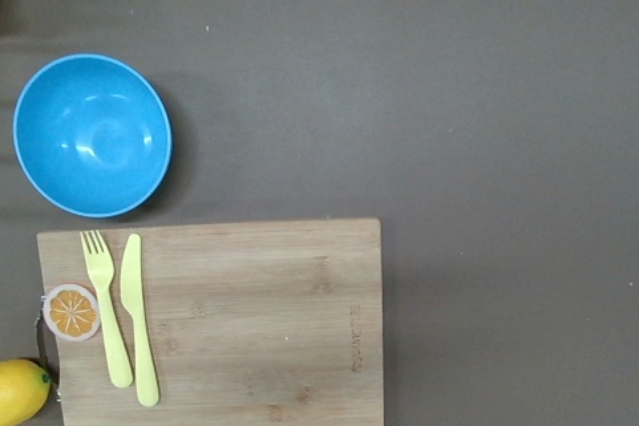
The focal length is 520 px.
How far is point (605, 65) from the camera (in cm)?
47.5
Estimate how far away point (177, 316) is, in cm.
50.4
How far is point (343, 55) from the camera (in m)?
0.473
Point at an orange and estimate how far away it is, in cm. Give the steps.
Position in the image: (72, 313)
Edge pixels: (71, 284), (71, 340)
Span in pixels = 340 - 284 = 56 px
Actual span ≈ 5.5 cm
Depth = focal length × actual span / span in pixels = 520 × 5.5 / 56 = 51.1 cm
